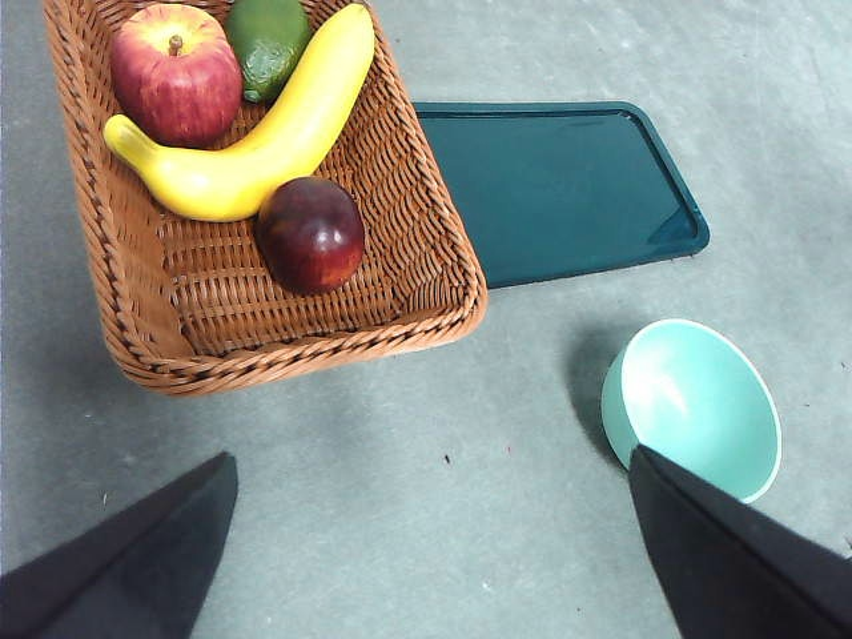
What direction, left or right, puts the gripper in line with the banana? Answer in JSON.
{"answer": "left"}

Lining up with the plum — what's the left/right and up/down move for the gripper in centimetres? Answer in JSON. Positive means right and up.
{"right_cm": -6.8, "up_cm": 0.1}

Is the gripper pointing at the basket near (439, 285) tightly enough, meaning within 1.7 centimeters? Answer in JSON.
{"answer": false}

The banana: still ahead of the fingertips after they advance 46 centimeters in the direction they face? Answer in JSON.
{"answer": false}

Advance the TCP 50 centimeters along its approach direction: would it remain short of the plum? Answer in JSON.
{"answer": false}

